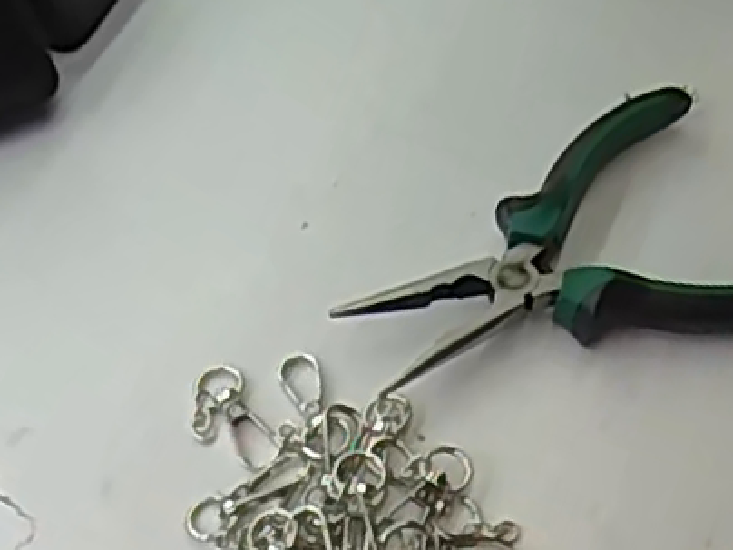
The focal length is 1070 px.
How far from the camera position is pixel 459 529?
305mm

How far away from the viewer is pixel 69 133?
1.347 feet

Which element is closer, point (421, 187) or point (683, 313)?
point (683, 313)

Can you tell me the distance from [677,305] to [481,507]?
3.58 inches

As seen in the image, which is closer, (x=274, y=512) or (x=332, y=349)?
(x=274, y=512)

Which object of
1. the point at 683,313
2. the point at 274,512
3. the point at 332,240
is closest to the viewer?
the point at 274,512

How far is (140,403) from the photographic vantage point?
0.34 m

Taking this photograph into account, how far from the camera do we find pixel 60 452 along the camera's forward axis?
324 millimetres

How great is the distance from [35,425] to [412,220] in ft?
0.46

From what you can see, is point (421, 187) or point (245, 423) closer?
point (245, 423)

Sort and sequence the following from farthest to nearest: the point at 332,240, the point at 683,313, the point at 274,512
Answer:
1. the point at 332,240
2. the point at 683,313
3. the point at 274,512

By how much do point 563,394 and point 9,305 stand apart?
18.3 centimetres

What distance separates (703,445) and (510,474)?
0.198 ft

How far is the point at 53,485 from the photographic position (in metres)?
0.32

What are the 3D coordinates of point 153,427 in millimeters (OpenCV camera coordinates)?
(-65, 47, 329)

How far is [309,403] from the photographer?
0.33 meters

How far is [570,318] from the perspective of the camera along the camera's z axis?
13.17 inches

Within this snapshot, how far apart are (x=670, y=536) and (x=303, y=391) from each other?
11.9 centimetres

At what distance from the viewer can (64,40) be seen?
0.42 meters

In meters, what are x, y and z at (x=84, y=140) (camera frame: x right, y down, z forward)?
(-0.104, -0.049, 0.411)

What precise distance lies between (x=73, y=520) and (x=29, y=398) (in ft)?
0.15

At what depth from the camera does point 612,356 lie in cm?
33.5

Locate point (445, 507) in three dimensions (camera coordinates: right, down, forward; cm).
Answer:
(2.3, 6.8, 30.8)
